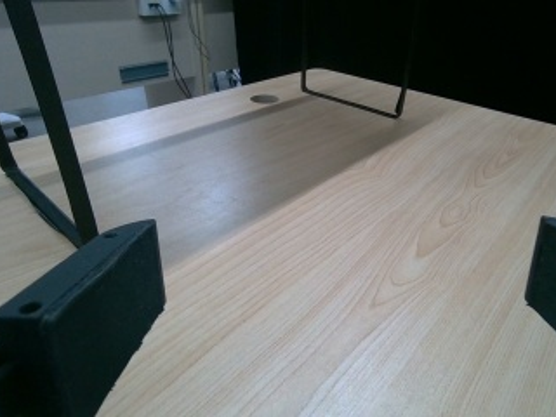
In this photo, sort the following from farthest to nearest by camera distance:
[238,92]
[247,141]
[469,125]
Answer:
[238,92] > [469,125] > [247,141]

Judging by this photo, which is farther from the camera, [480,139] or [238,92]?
[238,92]

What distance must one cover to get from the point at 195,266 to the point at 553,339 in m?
0.248

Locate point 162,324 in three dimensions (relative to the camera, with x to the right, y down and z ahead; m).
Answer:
(-0.072, 0.073, 0.243)

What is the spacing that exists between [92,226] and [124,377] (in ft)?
0.369

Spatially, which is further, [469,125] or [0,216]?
[469,125]

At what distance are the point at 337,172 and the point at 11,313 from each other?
0.382m

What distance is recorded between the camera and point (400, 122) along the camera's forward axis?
1.840 ft

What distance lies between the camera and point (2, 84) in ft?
4.421

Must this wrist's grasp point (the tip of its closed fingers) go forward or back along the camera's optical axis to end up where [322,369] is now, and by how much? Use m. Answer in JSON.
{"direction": "forward", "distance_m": 0.101}

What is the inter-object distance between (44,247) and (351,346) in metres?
0.248

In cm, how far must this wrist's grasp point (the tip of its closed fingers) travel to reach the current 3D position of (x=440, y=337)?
16.3

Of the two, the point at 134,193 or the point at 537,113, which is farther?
the point at 537,113

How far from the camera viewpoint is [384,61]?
124.8 centimetres

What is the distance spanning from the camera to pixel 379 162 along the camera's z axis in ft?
1.455

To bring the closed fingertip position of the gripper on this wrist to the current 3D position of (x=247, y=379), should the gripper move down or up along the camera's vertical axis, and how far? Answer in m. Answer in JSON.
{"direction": "down", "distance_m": 0.087}

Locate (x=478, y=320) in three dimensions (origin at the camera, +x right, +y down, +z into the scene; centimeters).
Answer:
(13.4, 7.5, 24.2)

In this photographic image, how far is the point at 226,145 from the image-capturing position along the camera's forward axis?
483mm

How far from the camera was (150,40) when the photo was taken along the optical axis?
160.0 centimetres

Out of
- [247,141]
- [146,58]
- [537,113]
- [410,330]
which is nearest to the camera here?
[410,330]

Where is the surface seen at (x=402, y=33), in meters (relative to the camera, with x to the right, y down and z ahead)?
(0.396, -0.556, 1.174)

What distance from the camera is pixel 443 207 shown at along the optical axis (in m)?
0.359

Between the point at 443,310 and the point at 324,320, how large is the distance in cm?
8.3

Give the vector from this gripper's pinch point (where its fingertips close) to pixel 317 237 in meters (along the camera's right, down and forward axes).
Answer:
(0.016, 0.017, 0.207)

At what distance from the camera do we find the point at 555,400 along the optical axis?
195mm

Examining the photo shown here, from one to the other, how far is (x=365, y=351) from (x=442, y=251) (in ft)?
0.413

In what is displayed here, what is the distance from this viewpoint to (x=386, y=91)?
0.706 m
